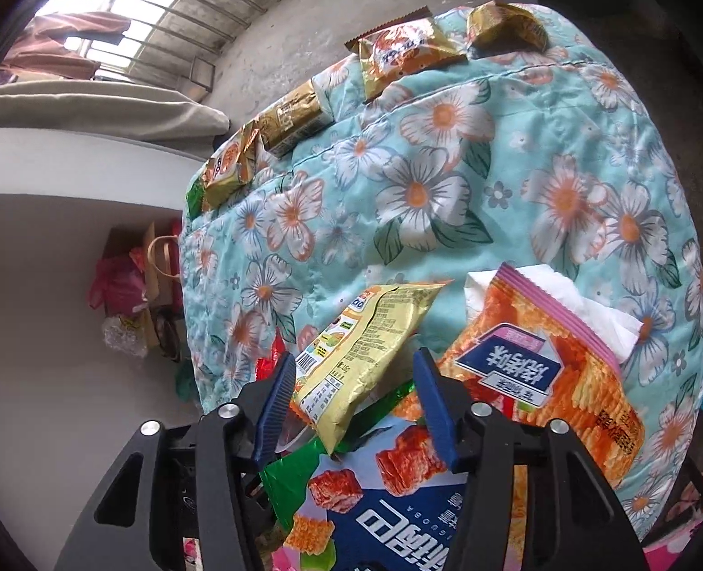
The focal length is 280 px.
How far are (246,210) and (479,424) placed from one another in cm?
28.1

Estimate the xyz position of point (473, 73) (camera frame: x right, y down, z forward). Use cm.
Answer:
(9.0, -15.7, 14.8)

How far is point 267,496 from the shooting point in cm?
18.4

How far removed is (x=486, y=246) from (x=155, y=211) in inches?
42.93

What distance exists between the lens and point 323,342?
181mm

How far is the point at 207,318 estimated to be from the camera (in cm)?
31.9

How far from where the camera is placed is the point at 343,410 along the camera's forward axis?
0.428 feet

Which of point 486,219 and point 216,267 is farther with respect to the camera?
point 216,267

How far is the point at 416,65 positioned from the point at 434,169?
0.339ft

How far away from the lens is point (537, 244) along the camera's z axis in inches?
5.65

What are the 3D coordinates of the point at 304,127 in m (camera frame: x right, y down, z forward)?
(-0.044, -0.150, 0.234)

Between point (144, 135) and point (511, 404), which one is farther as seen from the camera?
point (144, 135)

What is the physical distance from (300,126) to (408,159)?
0.12 metres

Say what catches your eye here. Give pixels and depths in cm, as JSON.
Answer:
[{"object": "white tissue", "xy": [581, 301], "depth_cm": 10.8}, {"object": "yellow snack bag", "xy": [367, 338], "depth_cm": 15.5}, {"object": "orange chip bag", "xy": [536, 365], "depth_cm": 10.3}]

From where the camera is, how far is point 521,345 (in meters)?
0.11

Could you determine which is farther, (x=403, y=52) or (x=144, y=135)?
(x=144, y=135)

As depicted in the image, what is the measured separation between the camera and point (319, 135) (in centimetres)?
23.2

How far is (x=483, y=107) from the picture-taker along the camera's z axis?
5.79 inches
